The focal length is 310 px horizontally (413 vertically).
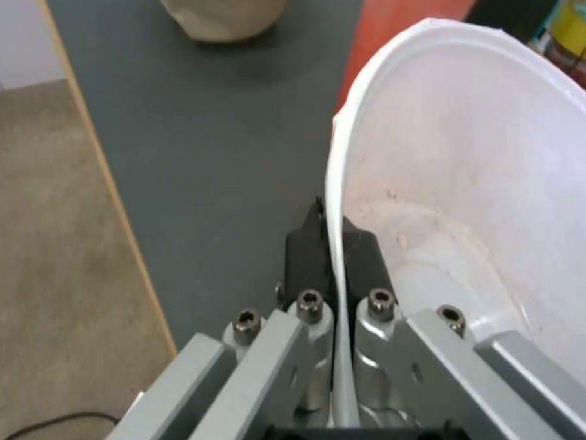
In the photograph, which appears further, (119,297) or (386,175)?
(119,297)

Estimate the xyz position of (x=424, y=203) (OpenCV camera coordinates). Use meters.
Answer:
(0.084, -0.008, 0.199)

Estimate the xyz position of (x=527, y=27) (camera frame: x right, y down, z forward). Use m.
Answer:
(0.342, -0.210, 0.450)

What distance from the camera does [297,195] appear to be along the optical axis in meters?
0.290

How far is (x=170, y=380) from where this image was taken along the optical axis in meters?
0.070

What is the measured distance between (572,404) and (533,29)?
56.9cm

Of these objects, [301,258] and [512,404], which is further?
[301,258]

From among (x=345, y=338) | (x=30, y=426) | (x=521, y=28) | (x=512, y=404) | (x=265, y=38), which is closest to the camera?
(x=512, y=404)

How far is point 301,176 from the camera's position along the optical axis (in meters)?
0.300

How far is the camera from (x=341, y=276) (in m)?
0.102

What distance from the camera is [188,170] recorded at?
27.7 cm

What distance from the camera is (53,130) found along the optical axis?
3.601ft

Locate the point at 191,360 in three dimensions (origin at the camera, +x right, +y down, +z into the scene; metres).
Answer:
(-0.024, 0.025, 0.075)

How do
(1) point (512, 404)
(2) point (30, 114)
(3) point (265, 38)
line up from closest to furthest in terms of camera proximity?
1. (1) point (512, 404)
2. (3) point (265, 38)
3. (2) point (30, 114)

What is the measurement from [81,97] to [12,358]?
821mm

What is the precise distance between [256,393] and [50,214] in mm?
1181

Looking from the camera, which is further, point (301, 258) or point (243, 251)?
point (243, 251)

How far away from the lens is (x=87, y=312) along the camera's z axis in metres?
0.885

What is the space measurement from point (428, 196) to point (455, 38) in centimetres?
7.2

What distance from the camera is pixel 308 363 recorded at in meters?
0.086

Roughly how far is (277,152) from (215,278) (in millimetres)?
115

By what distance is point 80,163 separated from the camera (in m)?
1.069

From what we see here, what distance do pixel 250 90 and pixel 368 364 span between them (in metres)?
0.287
